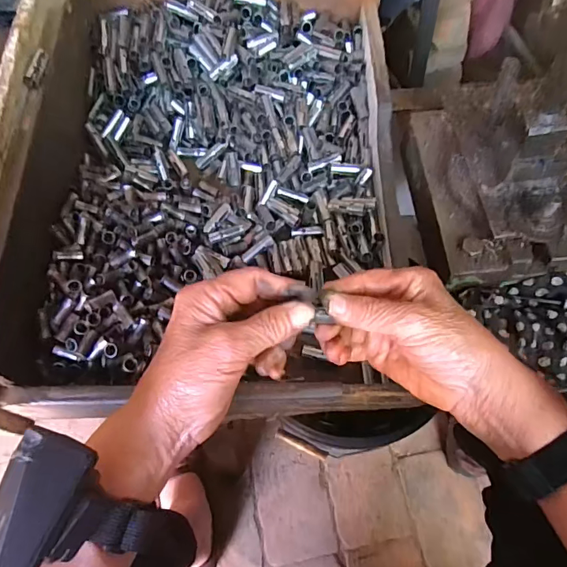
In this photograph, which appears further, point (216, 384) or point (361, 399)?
point (361, 399)

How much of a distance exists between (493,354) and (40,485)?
255 mm

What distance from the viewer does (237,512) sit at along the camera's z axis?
678 mm

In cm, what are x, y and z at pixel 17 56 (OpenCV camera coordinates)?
(-23.0, -19.4, 40.0)

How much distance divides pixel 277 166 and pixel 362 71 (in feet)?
0.497

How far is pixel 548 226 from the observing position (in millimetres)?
399

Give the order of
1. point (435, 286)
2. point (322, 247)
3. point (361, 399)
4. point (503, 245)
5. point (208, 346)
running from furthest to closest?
1. point (322, 247)
2. point (503, 245)
3. point (361, 399)
4. point (435, 286)
5. point (208, 346)

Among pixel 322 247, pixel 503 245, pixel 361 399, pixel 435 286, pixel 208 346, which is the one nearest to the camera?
pixel 208 346

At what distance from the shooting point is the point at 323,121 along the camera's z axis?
19.86 inches

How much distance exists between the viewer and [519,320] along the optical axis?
40.4 centimetres

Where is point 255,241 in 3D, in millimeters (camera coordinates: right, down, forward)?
(-29, -42, 462)

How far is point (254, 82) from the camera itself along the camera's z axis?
1.702 ft

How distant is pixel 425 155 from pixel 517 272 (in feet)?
0.510

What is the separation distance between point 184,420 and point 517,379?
7.88 inches

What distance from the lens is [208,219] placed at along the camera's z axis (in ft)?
1.523

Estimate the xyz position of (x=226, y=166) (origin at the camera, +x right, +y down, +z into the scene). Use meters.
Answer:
(-0.063, -0.128, 0.500)

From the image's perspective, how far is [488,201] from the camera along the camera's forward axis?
0.423 m

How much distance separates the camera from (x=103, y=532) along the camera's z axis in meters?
0.215

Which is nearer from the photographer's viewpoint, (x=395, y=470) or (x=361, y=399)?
(x=361, y=399)

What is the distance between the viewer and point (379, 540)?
65.9cm

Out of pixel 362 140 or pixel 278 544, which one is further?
pixel 278 544

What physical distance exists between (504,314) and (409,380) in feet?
0.548

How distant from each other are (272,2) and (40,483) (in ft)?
1.807
